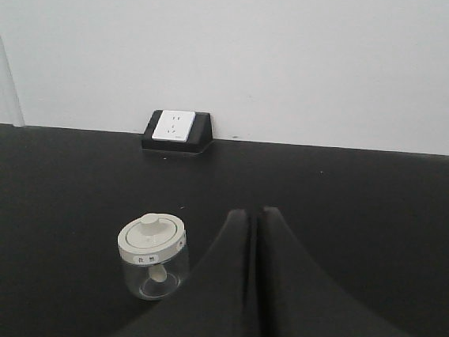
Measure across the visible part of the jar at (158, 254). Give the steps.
Real span ≈ 7.7 cm
Edges: (122, 262), (188, 249)
Span in the image = √((188 - 122)² + (262 - 249)²) = 67 px
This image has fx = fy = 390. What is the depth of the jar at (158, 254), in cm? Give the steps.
Distance from the camera = focal length × real span / span in the image = 390 × 7.7 / 67 = 44.8 cm
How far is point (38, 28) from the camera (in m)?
0.971
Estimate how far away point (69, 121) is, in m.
1.064
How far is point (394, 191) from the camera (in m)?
0.694
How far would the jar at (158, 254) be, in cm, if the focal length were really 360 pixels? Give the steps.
Distance from the camera = focal length × real span / span in the image = 360 × 7.7 / 67 = 41.4 cm
